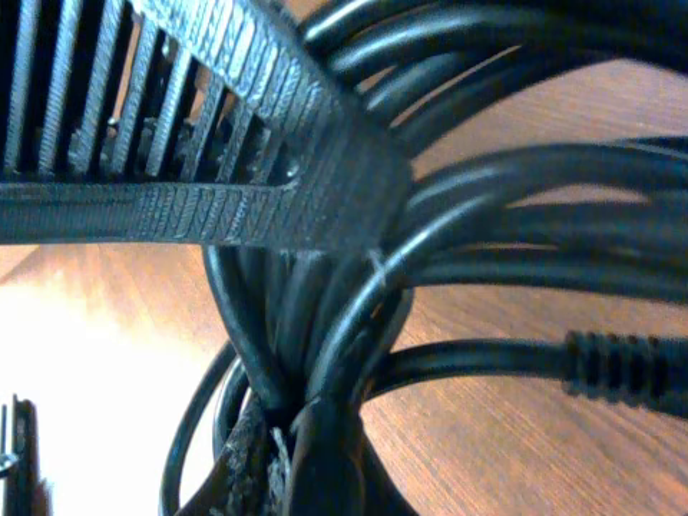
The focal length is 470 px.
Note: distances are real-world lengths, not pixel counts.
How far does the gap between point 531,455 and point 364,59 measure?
0.719 feet

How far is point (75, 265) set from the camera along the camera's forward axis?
1.974ft

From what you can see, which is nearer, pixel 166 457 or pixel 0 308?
pixel 166 457

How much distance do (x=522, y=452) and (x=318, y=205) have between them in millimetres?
210

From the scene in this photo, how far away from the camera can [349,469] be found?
6.4cm

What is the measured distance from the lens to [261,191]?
67mm

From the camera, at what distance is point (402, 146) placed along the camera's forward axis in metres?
0.07

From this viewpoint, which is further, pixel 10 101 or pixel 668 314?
pixel 668 314

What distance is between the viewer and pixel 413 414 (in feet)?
0.87

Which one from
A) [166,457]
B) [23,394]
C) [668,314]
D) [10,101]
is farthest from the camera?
[23,394]

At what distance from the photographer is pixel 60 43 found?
59mm

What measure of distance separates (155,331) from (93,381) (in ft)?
0.25

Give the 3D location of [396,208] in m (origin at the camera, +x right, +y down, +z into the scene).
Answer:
(0.008, -0.008, 0.073)

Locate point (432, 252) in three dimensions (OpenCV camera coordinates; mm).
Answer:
(14, -1, 77)

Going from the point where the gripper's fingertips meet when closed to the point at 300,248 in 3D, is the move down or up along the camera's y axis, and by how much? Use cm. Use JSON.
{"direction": "up", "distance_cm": 3.6}

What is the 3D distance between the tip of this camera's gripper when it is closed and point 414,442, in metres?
0.18

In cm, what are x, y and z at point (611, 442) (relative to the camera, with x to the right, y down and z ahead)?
(12.0, 8.3, 21.7)

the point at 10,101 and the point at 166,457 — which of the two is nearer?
the point at 10,101

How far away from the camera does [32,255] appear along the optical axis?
702 mm

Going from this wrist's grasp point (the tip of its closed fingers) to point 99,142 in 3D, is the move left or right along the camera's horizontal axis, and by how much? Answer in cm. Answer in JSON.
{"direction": "left", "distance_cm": 2.8}

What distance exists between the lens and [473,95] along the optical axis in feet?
0.24

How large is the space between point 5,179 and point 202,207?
1.04 inches

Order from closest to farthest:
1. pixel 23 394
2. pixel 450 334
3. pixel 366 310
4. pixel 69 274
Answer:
pixel 366 310 < pixel 450 334 < pixel 23 394 < pixel 69 274

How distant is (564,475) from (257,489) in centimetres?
20.4

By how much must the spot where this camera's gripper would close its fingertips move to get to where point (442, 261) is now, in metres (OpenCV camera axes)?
(0.023, -0.034, -0.016)

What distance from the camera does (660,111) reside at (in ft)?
1.06
